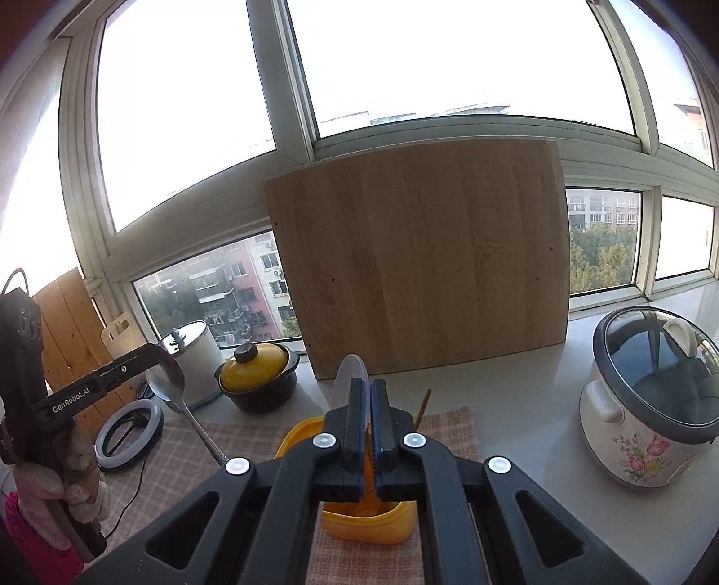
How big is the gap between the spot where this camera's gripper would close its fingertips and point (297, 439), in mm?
195

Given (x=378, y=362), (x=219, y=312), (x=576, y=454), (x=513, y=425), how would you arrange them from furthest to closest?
(x=219, y=312), (x=378, y=362), (x=513, y=425), (x=576, y=454)

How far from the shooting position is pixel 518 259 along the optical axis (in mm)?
435

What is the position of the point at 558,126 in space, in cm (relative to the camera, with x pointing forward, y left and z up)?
(38.0, -42.6, 40.3)

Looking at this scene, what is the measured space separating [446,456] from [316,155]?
1.755 feet

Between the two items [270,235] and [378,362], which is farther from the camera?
[270,235]

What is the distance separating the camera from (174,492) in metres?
0.333

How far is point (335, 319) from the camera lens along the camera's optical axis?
51.6 cm

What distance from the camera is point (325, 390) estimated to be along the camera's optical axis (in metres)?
0.539

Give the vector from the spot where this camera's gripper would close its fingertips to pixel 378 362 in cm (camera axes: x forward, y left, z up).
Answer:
(41.2, -3.0, -6.2)

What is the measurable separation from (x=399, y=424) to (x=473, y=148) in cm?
45.8

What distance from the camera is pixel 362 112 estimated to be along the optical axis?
0.448 m

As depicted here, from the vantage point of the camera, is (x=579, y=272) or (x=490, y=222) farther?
(x=579, y=272)

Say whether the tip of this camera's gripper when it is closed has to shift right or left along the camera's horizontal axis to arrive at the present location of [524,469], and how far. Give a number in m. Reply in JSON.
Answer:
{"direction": "right", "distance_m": 0.223}

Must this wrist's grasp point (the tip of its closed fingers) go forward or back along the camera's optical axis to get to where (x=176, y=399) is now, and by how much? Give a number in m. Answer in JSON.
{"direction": "forward", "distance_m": 0.045}

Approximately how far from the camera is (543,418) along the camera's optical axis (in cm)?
34.9

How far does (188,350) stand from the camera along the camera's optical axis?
511mm

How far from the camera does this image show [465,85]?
1.298ft

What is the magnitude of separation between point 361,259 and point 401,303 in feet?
0.345

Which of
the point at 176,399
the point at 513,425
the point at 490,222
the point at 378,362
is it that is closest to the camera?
the point at 176,399

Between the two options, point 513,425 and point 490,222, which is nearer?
point 513,425

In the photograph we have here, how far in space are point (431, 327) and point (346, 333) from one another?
0.523ft

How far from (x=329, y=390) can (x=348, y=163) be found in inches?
16.75

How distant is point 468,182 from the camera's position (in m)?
0.399

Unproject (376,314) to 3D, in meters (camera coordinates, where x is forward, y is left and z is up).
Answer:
(0.503, -0.026, -0.004)

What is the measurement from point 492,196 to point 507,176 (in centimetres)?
4.9

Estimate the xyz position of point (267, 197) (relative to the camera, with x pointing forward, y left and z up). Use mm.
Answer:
(444, 170, 206)
